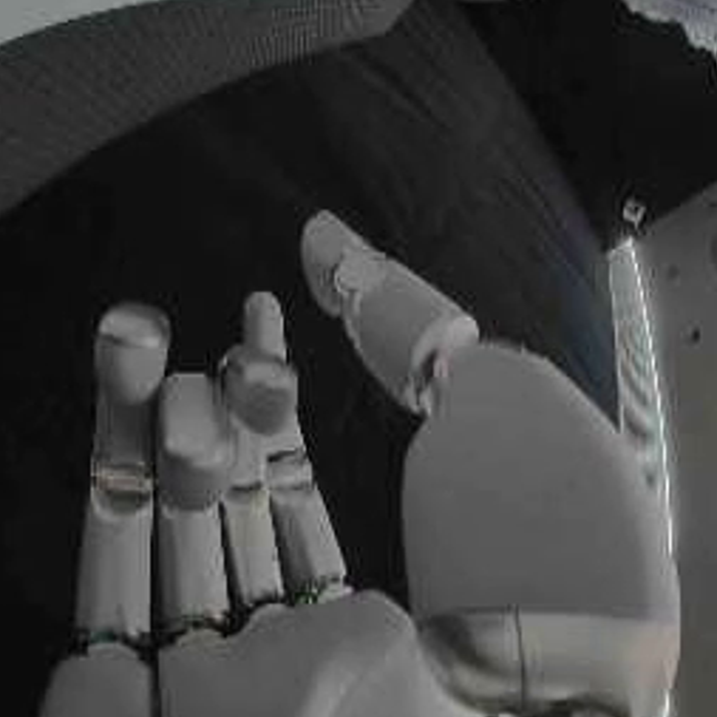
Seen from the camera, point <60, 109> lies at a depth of 17.6 cm.
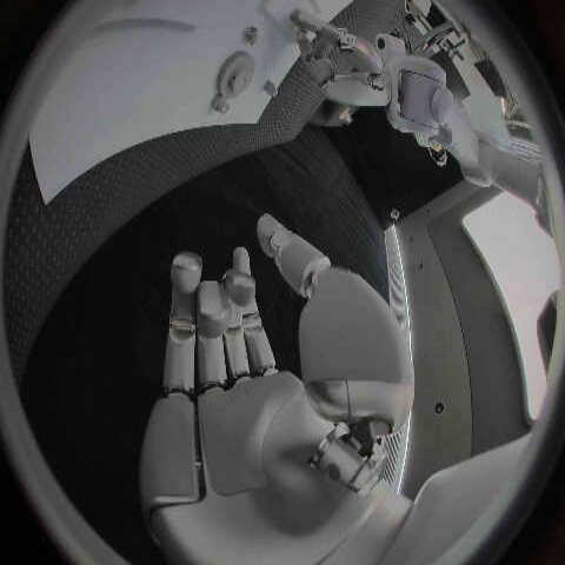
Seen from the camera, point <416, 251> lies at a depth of 207.9 cm.
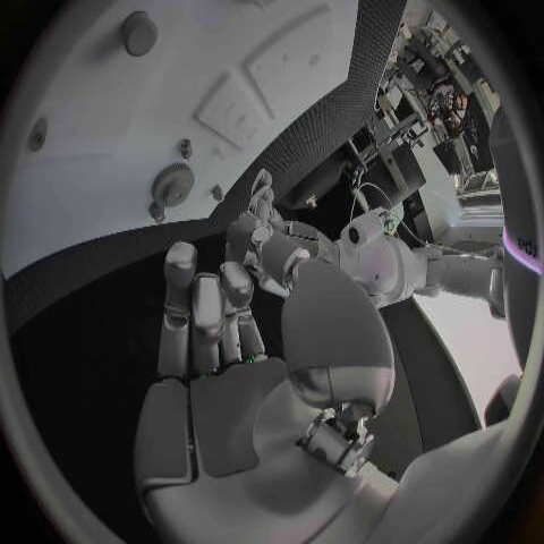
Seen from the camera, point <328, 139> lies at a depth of 40.0 cm.
